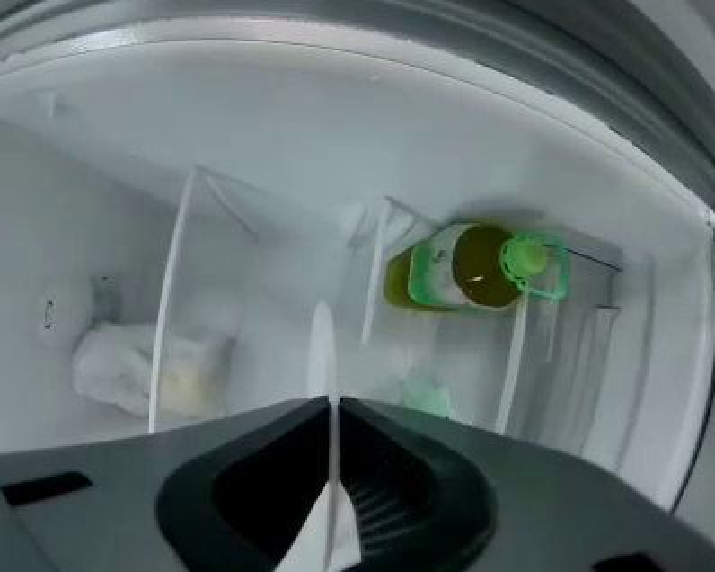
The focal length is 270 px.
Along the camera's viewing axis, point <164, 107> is 0.142 m out.
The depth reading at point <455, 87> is 0.116 m.
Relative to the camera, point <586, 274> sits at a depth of 0.260 m.
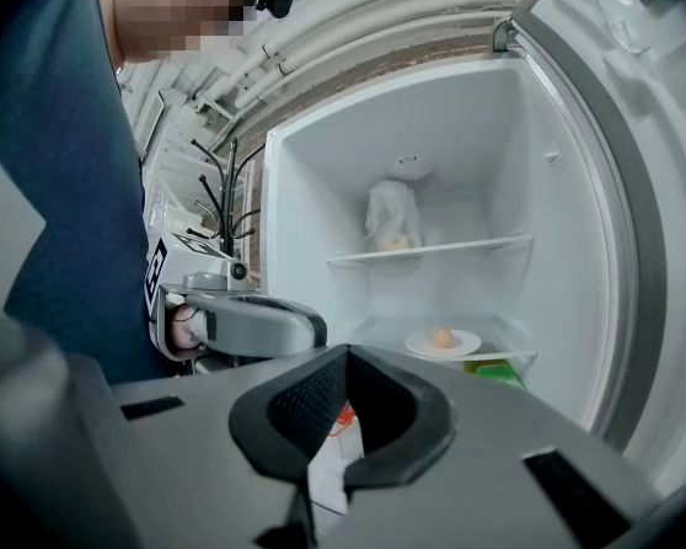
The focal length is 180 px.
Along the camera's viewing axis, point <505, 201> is 0.293 m out.
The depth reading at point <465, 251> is 0.497 m.
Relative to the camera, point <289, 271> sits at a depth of 0.320 m.
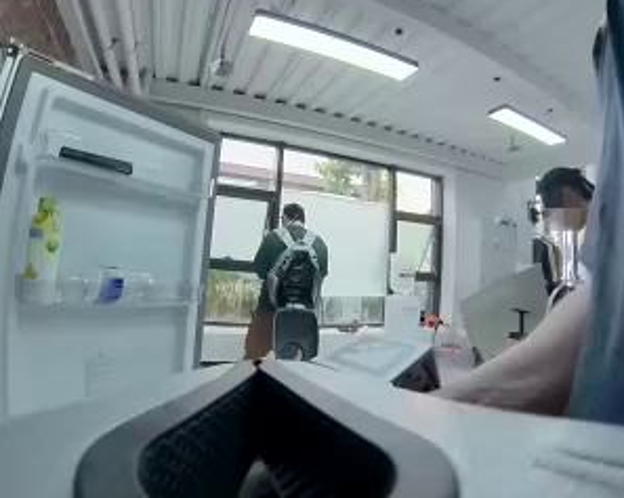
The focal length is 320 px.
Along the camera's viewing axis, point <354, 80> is 2.714 m out.
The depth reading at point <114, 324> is 0.519 m.
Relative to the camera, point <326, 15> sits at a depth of 1.861 m.
